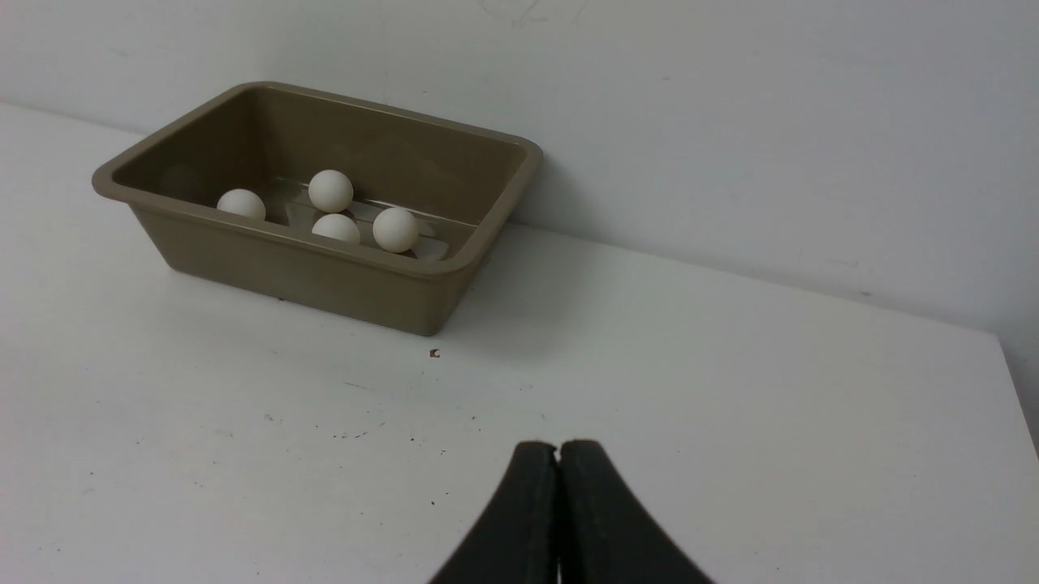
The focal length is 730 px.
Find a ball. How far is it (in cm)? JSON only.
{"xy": [329, 189], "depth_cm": 67.4}
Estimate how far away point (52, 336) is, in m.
0.55
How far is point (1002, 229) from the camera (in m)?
0.60
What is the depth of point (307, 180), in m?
0.73
